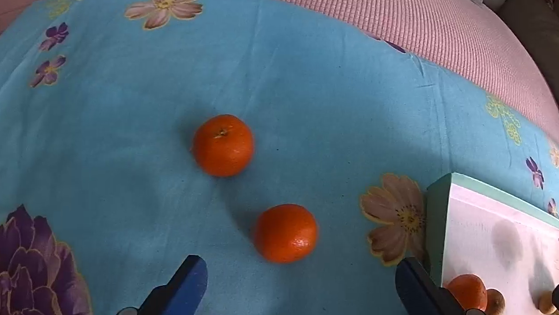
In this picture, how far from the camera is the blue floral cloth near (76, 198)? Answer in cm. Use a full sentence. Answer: The camera is separated from the blue floral cloth near (76, 198) by 13.5 cm.
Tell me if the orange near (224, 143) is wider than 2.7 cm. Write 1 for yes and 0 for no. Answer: 1
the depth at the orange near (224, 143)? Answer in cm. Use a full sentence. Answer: The distance from the camera to the orange near (224, 143) comes out to 15.1 cm.
